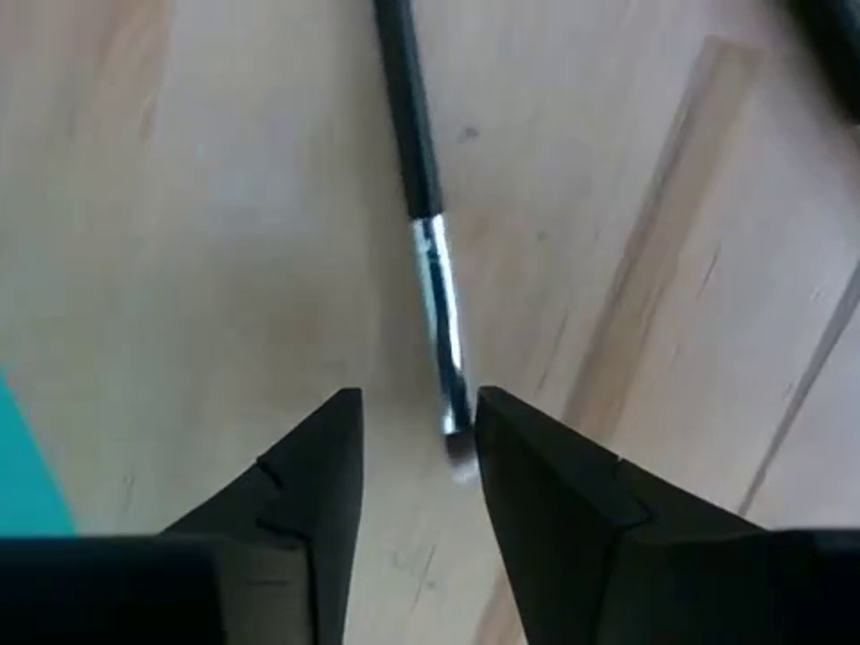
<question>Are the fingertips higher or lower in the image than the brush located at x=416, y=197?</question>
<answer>lower</answer>
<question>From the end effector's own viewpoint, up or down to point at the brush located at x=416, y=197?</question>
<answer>up</answer>
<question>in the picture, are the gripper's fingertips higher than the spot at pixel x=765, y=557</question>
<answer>yes</answer>
